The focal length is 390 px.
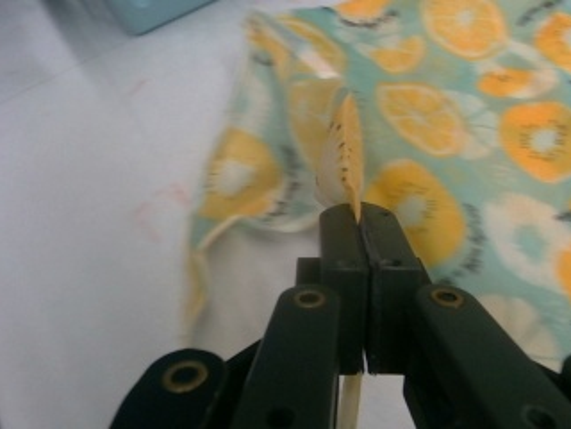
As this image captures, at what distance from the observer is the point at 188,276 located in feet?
0.597

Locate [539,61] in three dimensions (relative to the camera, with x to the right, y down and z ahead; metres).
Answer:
(0.141, -0.085, 0.202)

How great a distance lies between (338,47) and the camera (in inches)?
8.49

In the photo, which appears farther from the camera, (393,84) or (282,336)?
(393,84)

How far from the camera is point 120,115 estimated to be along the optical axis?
227mm

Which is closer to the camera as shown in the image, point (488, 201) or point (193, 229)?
point (488, 201)

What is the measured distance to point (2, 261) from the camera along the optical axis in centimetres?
19.8

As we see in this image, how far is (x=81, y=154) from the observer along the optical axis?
0.719 feet

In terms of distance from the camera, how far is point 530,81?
198mm

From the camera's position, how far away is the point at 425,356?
6.7 cm

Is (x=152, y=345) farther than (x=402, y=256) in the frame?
Yes

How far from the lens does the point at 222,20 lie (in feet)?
0.814

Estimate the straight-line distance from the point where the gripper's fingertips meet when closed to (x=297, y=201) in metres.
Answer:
0.079

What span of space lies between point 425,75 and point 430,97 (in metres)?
0.015

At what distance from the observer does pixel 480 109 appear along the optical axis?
19.2 cm

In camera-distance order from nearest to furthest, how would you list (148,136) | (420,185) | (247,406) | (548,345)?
1. (247,406)
2. (548,345)
3. (420,185)
4. (148,136)

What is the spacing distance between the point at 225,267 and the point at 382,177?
81mm

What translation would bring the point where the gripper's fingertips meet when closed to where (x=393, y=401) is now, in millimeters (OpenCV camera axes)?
(24, 66, 37)

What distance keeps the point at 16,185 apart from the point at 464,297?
229 mm

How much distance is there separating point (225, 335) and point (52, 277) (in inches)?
3.53

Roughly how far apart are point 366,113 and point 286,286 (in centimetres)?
9.4

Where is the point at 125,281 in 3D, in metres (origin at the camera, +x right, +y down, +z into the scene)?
(-0.073, 0.031, 0.186)

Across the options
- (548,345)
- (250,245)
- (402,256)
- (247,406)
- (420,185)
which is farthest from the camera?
(250,245)

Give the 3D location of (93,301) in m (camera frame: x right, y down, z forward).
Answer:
(-0.087, 0.039, 0.184)

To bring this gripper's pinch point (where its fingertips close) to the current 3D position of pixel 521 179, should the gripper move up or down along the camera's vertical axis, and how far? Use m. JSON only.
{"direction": "up", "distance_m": 0.023}

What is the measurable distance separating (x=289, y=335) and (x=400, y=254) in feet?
0.109

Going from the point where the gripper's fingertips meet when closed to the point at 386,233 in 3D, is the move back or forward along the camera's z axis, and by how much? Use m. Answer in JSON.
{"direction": "back", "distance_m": 0.019}
